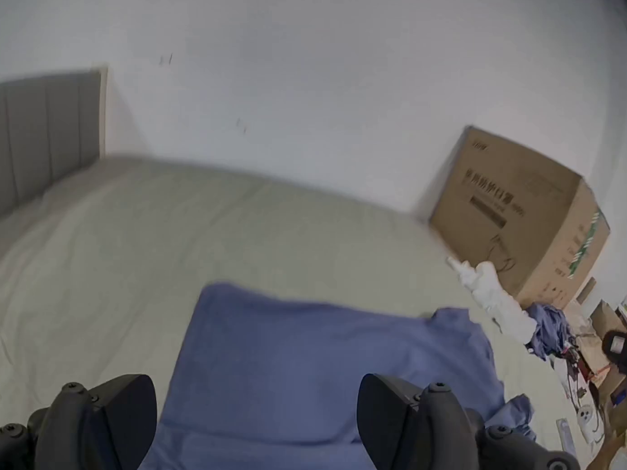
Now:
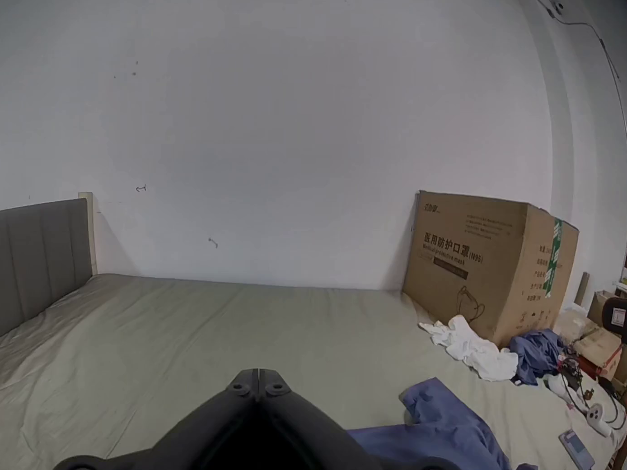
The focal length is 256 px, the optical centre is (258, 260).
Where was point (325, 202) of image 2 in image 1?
[372, 107]
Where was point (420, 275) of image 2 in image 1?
[453, 211]
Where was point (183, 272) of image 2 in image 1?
[202, 156]
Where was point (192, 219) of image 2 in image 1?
[220, 99]
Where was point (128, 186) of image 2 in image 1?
[149, 59]
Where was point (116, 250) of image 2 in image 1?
[128, 126]
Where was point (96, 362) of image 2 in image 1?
[96, 246]
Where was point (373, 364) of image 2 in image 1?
[407, 286]
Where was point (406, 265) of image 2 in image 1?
[439, 196]
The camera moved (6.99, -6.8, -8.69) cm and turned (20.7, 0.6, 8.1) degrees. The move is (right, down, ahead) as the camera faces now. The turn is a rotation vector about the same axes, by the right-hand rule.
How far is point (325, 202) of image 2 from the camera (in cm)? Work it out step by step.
Match in image 1: (372, 107)
Lens distortion: too large to triangulate
Estimated depth ~ 104.4 cm
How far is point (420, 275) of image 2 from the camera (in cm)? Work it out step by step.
Match in image 1: (453, 211)
Lens distortion: too large to triangulate
Estimated depth ~ 100.0 cm
